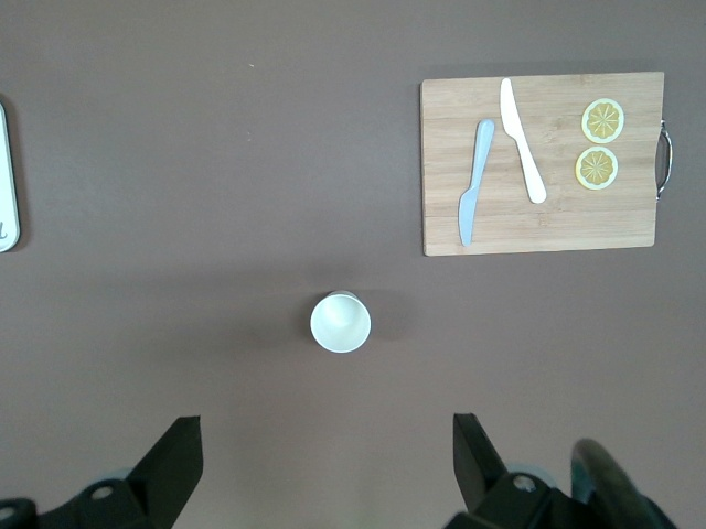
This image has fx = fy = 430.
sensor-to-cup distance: 60.1 cm.
